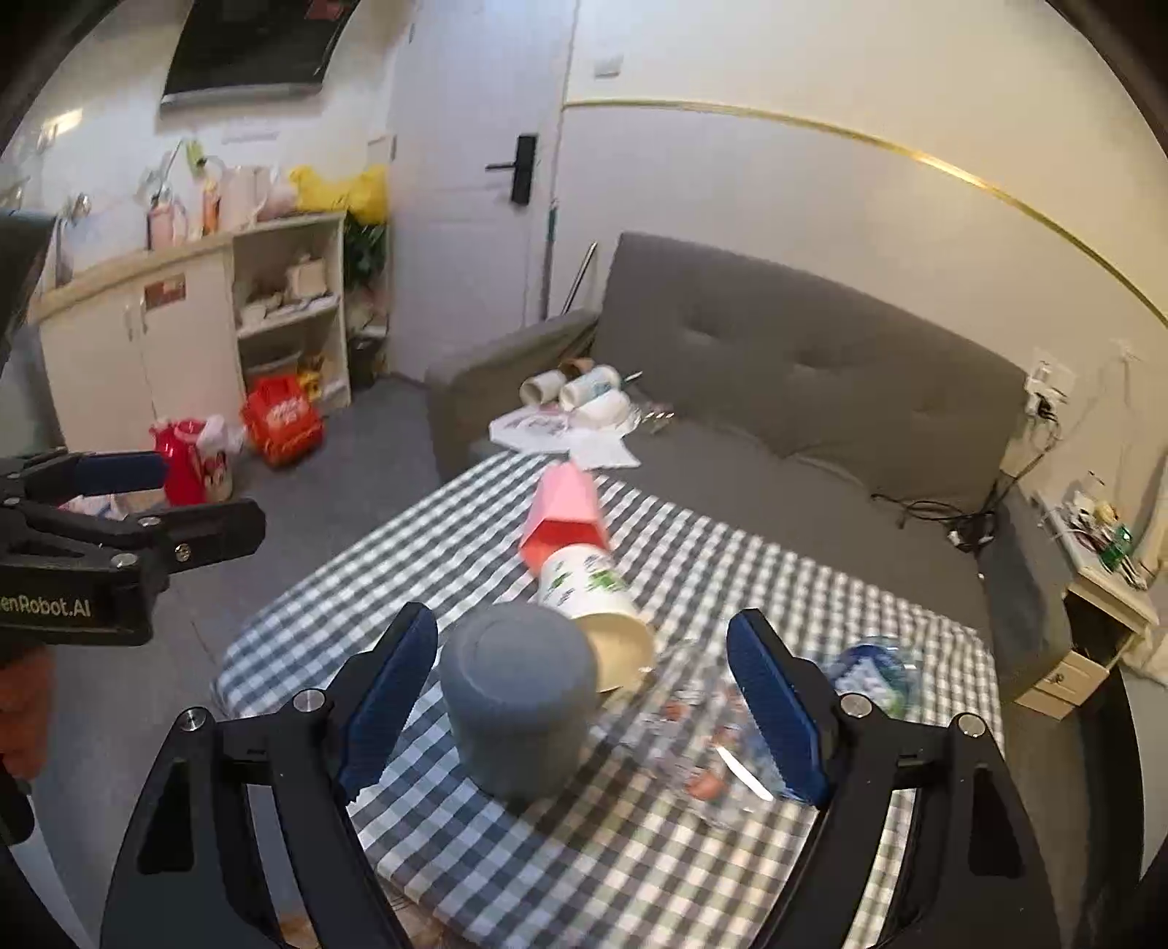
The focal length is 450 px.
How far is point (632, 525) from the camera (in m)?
0.410
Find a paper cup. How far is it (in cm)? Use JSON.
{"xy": [582, 585], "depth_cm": 26.0}
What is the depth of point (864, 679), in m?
0.207
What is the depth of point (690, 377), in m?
1.089
